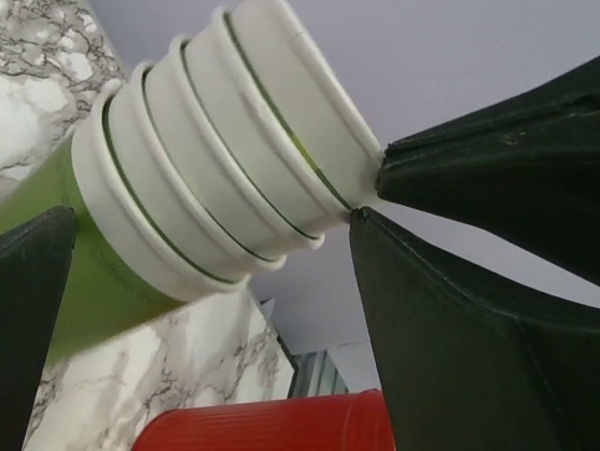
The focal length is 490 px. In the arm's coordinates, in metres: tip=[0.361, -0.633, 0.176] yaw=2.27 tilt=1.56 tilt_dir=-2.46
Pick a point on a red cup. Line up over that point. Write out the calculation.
Red cup: at (335, 422)
Spot straight below the gripper: (209, 219)
Gap right in the picture ≈ 0.141 m
Gap up in the picture ≈ -0.033 m
Picture right, in the arm's axes = (cos(yaw), sin(yaw)) = (cos(2.27), sin(2.27)) = (-0.644, 0.765)
Picture up, in the arm's axes = (-sin(yaw), cos(yaw)) = (-0.765, -0.644)
Move = gap right × picture right + gap up × picture up = 0.141 × (-0.644, 0.765) + (-0.033) × (-0.765, -0.644) = (-0.066, 0.129) m
New position = tip + move = (0.361, -0.633) + (-0.066, 0.129) = (0.295, -0.504) m
Distance to move = √((-0.066)² + 0.129²) = 0.145 m
Lined up to begin with (within 0.02 m)? 0.145 ≥ 0.02, so no
